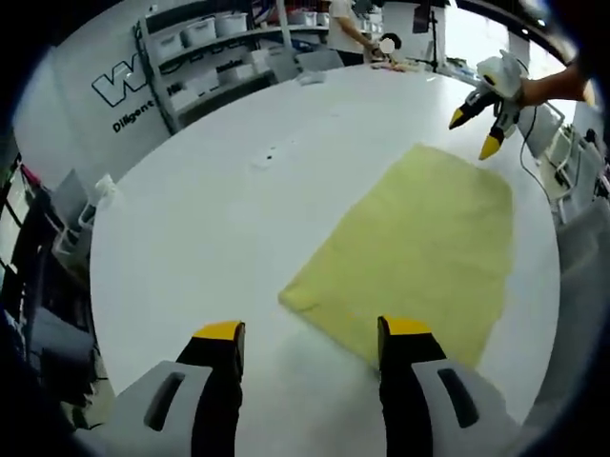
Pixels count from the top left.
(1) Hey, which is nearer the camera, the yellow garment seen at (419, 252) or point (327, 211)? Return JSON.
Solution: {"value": "yellow garment seen at (419, 252)"}
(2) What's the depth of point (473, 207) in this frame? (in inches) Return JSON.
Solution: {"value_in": 9.0}
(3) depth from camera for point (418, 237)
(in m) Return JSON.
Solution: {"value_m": 0.212}
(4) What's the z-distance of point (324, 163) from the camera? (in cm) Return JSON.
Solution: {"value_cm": 32.6}
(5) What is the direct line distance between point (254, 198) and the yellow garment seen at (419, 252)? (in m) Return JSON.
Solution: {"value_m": 0.235}
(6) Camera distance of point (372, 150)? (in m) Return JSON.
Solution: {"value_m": 0.335}
